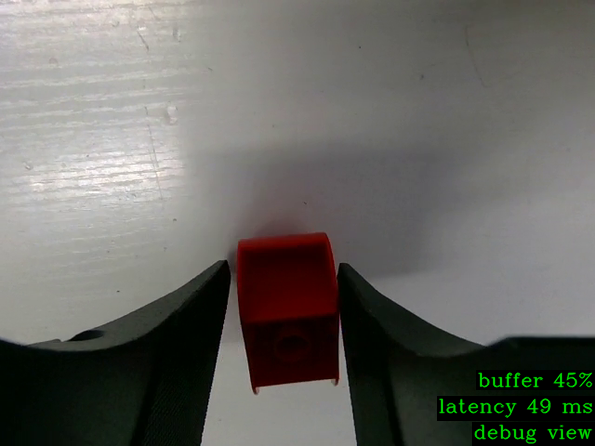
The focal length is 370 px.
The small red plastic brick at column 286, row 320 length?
5.1 cm

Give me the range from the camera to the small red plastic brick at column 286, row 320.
11.5 cm

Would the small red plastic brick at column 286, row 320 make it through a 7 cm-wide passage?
Yep

